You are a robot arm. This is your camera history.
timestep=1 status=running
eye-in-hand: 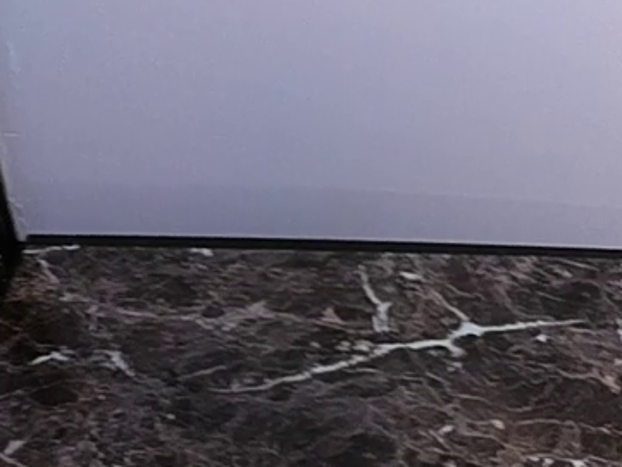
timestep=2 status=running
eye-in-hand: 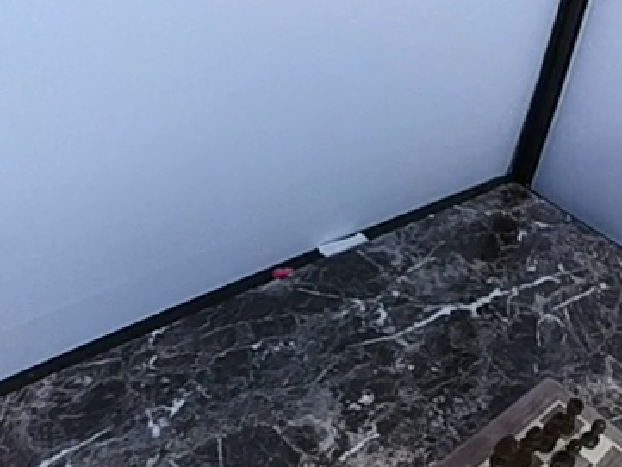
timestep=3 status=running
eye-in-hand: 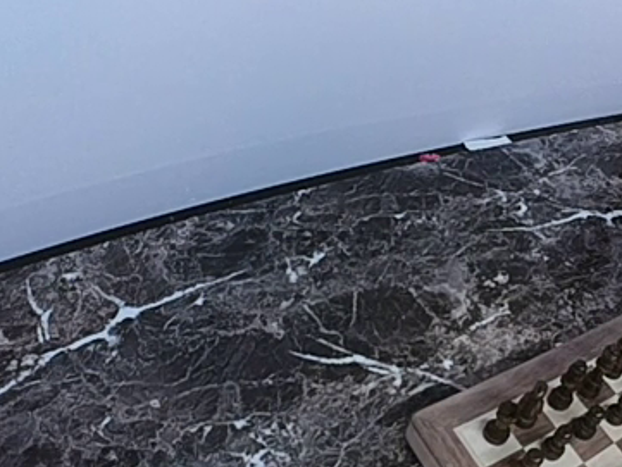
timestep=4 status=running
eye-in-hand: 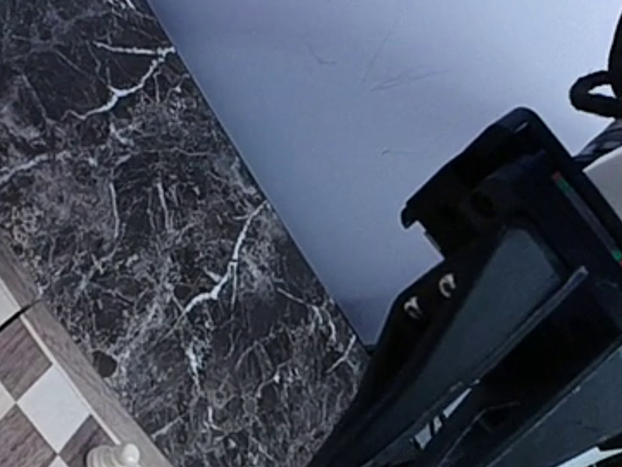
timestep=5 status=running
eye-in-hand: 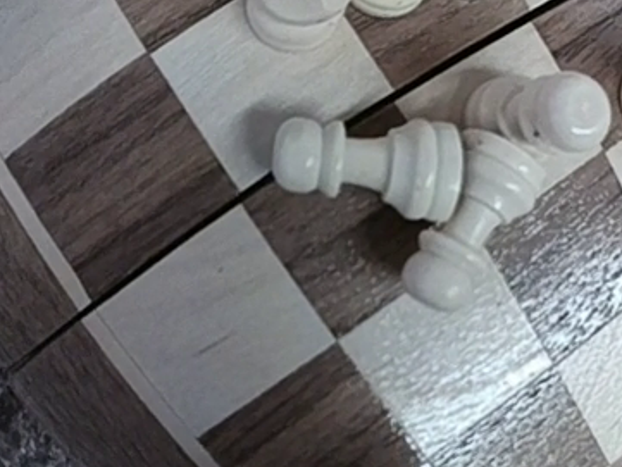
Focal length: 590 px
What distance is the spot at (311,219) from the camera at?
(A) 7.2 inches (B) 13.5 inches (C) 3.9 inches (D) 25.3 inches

(C) 3.9 inches

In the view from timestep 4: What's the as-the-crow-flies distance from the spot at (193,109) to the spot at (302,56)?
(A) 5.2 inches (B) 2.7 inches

(A) 5.2 inches

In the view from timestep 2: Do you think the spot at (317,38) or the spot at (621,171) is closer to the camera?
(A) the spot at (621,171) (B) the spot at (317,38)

(B) the spot at (317,38)

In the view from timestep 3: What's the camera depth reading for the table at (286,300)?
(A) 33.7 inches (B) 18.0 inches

(B) 18.0 inches

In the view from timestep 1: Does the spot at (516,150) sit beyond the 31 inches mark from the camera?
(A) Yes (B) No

(B) No

